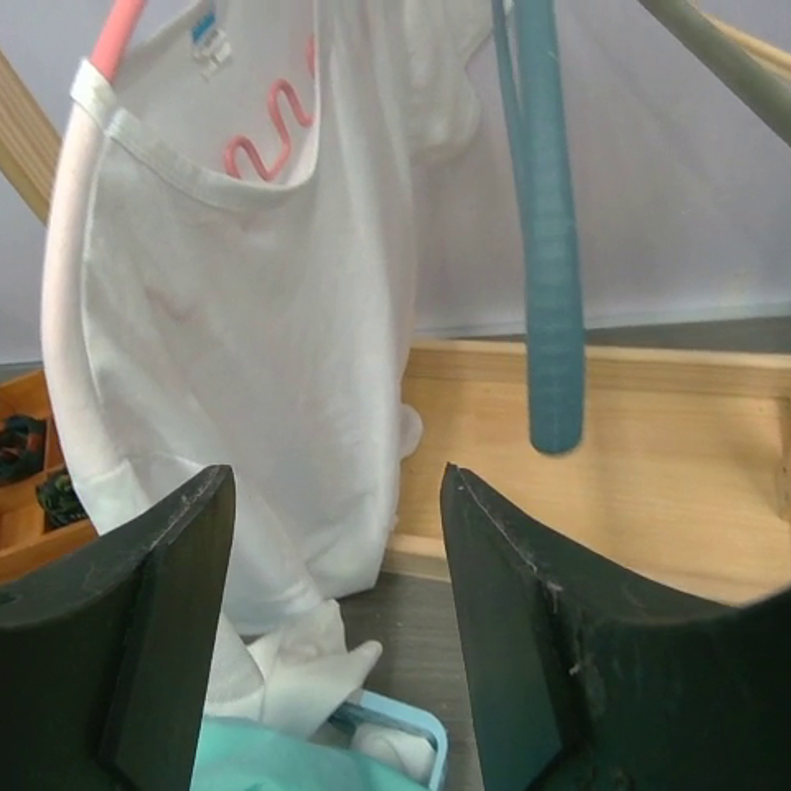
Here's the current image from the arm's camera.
> Suppose the arm on whichever side of the frame is closer handles the teal garment at x=243, y=757. Is that the right-side arm?
No.
> Turning the image 90 degrees counterclockwise, in which half would the t-shirt at x=228, y=317 land, bottom or top?
Bottom.
> If I poke the teal garment at x=243, y=757 on its left side, will it slide toward the centre of the photo?
Yes.
